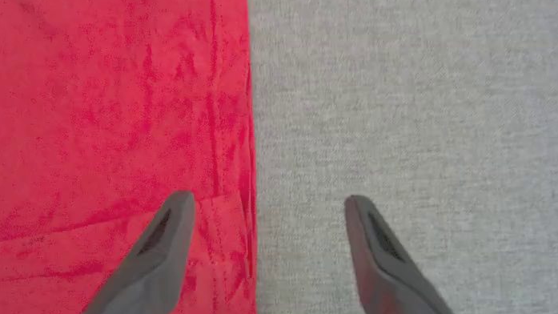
Input: Please verify whether the lens is less than 8 inches from the spot at <29, 275>. Yes or no?
Output: yes
Input: What's the distance to the spot at <150, 73> from the camera position?
Output: The distance between the lens and the spot at <150, 73> is 7.1 inches.
Input: How far from the spot at <10, 94> is the spot at <535, 227>?
Output: The real-world distance between the spot at <535, 227> and the spot at <10, 94> is approximately 9.6 inches.
Input: does the camera sit more than 17 inches from the spot at <517, 93>
Yes or no?
Output: no
Input: Where along the depth axis is the spot at <122, 134>, counting from the camera?
Output: The range from the camera to the spot at <122, 134> is 6.8 inches.
Input: What's the 3D distance the spot at <267, 295> to the spot at <122, 134>?
Output: The 3D distance between the spot at <267, 295> and the spot at <122, 134> comes to 3.7 inches.
